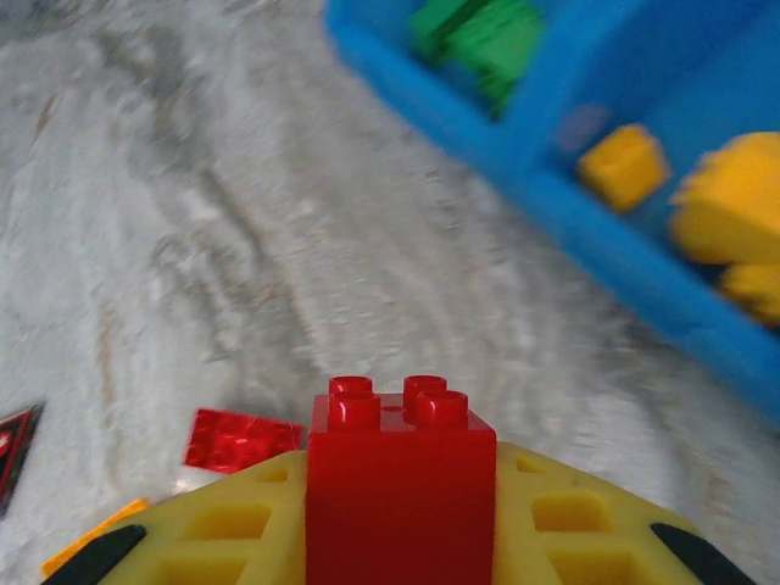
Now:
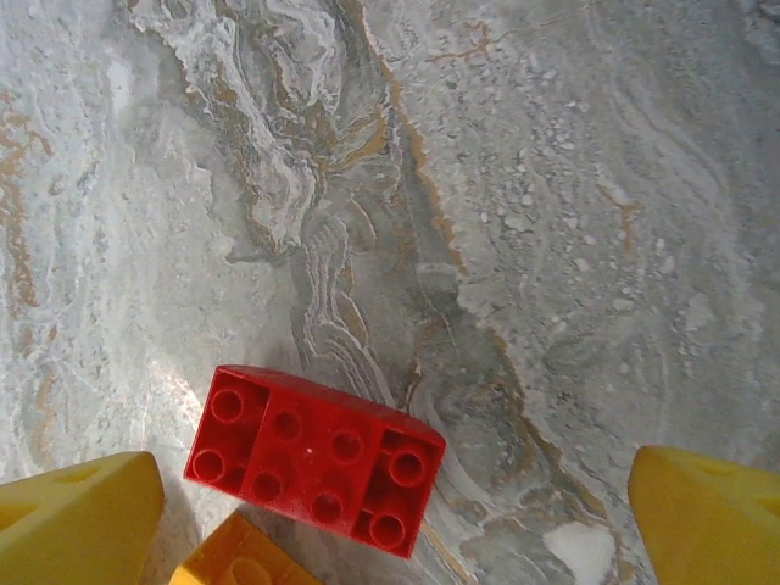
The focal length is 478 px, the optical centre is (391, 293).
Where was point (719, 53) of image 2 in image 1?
[422, 227]
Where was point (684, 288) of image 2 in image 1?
[422, 336]
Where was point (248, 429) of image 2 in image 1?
[213, 437]
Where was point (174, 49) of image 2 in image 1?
[178, 269]
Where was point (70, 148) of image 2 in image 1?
[133, 321]
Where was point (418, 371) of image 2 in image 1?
[299, 400]
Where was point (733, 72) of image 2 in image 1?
[429, 234]
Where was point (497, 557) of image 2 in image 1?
hidden
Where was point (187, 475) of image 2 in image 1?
[184, 462]
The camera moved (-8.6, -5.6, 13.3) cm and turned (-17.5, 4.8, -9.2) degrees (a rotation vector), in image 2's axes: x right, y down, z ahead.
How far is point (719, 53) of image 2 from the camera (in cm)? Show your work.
In image 1: (422, 227)
Lens distortion: small
With the camera's turn undone = (422, 227) rotated by (17.5, -4.8, 9.2) degrees = (406, 71)
Disparity in x = 406 - 719 = -313 px
Pixels from centre = 406 - 391 = 15 px
Depth = (focal length * move right - pixels from centre * move ahead) / disparity = (478 * (-8.6) - 15 * 13.3) / (-313) = (-4110.8 - 199.5) / (-313) = -4310.3 / (-313) = 13.8 cm
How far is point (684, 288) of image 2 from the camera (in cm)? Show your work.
In image 1: (422, 336)
Lens distortion: small
With the camera's turn undone = (422, 336) rotated by (17.5, -4.8, 9.2) degrees = (387, 190)
Disparity in x = 387 - 684 = -297 px
Pixels from centre = 387 - 391 = -4 px
Depth = (focal length * move right - pixels from centre * move ahead) / disparity = (478 * (-8.6) - (-4) * 13.3) / (-297) = (-4110.8 - (-53.2)) / (-297) = -4057.6 / (-297) = 13.7 cm
